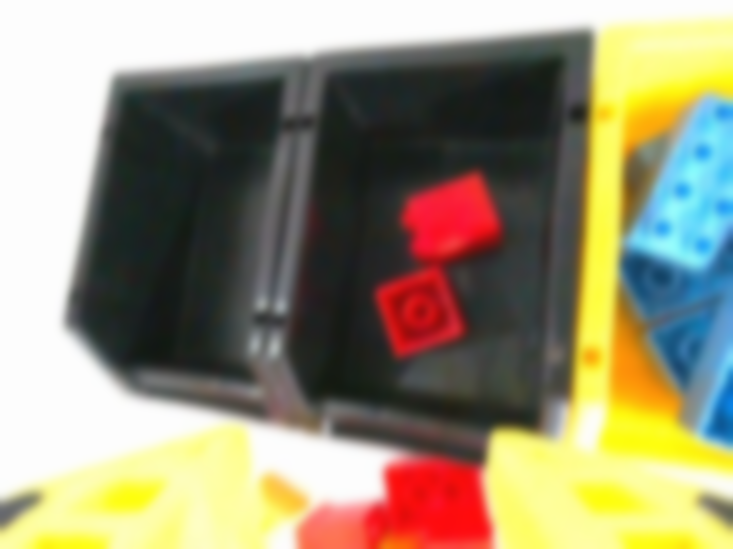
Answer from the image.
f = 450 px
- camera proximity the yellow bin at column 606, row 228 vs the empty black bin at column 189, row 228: yellow bin
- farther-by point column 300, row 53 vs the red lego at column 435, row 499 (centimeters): 9.1
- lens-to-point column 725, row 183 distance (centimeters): 17.2
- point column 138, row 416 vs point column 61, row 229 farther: point column 61, row 229
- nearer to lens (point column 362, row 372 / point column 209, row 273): point column 362, row 372
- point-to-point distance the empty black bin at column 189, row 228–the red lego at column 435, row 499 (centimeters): 22.3
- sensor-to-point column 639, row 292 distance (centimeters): 20.0
